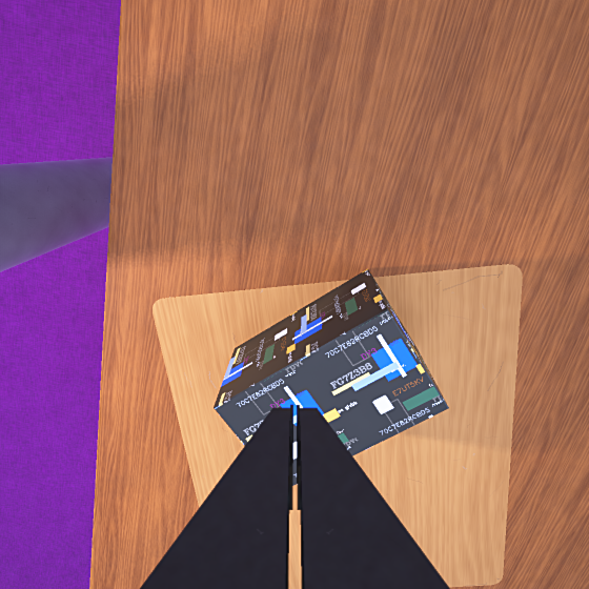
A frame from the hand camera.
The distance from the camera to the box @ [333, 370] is 23.8 centimetres.
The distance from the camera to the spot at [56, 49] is 106.7 centimetres.
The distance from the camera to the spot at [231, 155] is 27.7 centimetres.
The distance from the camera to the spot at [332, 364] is 23.6 centimetres.
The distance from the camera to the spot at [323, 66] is 25.8 centimetres.
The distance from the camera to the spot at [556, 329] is 31.0 centimetres.
